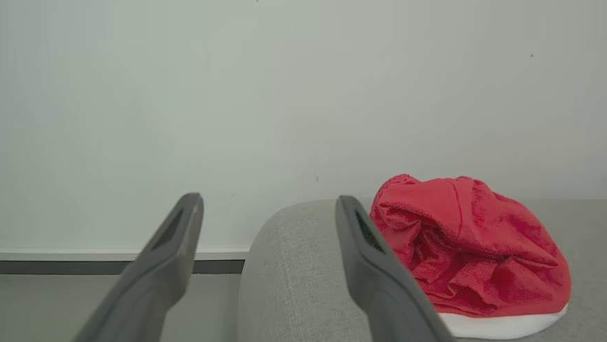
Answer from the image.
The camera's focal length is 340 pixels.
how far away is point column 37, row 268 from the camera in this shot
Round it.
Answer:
About 69 centimetres
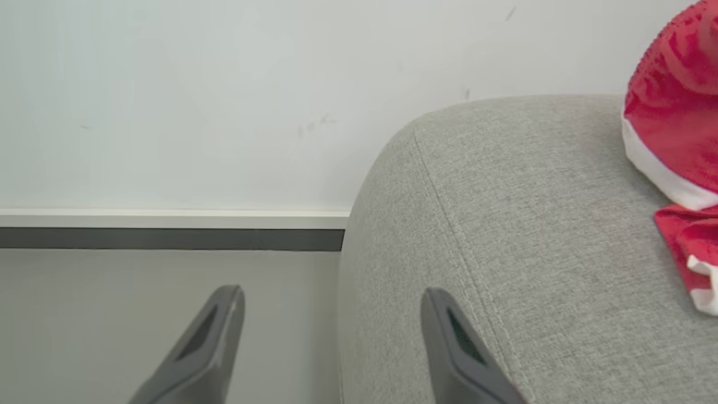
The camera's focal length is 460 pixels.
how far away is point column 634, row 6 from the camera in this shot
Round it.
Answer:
About 55 centimetres
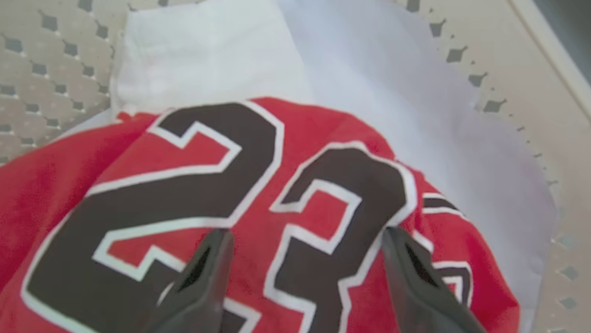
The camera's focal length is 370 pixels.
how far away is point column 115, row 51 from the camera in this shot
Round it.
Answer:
About 16 centimetres
